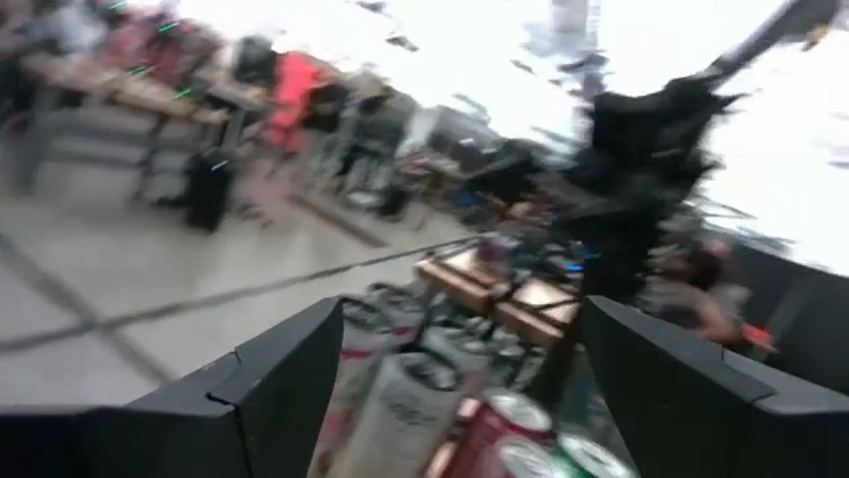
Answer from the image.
In its own frame, the gripper should go toward the can at column 411, row 405 by 0.021m to the left and 0.150m down.
Distance from the fingertips to the white canned beverage at column 460, row 347: 0.261m.
The can at column 411, row 405 lies ahead of the gripper tips, along the gripper axis, by 0.142m.
